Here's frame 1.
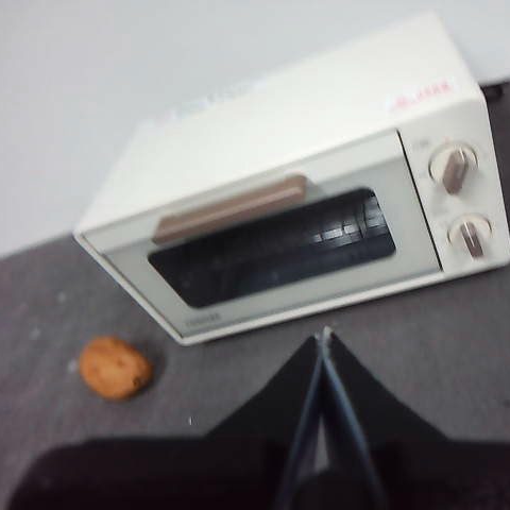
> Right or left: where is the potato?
left
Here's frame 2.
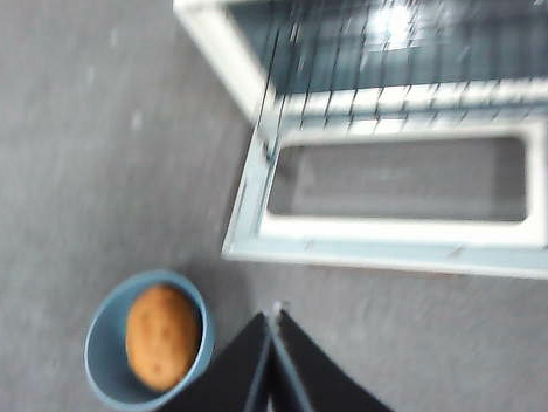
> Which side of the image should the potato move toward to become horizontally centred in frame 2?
right
